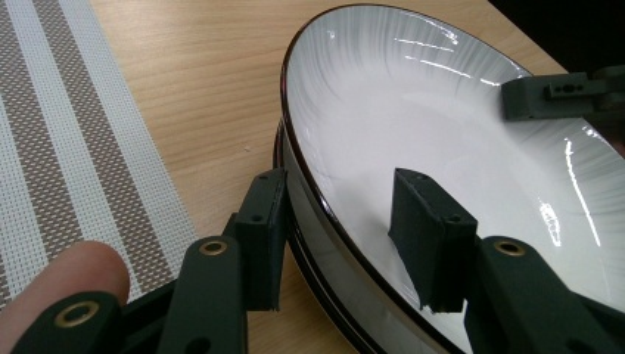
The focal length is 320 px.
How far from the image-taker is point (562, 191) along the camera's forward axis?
0.573 ft

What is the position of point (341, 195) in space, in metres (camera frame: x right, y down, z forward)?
(0.010, 0.007, 0.115)

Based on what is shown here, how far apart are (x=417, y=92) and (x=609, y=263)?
12.4cm

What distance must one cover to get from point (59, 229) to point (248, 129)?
9.3 centimetres

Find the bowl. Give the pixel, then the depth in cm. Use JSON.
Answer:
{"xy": [413, 133], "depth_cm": 16.8}

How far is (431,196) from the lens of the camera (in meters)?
0.081

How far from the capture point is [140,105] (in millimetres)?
158

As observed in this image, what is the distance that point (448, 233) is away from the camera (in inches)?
2.76

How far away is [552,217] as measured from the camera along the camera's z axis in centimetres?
16.7

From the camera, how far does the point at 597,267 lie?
14.9cm

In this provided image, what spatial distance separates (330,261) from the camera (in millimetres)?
83

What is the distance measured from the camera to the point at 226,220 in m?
0.141

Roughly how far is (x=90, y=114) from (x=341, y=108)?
0.116m

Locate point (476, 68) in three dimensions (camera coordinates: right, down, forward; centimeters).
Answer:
(9.7, -6.4, 18.8)

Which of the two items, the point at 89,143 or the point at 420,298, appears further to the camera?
the point at 89,143

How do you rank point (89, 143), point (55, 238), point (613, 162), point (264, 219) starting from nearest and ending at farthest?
point (264, 219) → point (55, 238) → point (89, 143) → point (613, 162)

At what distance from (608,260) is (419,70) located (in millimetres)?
133
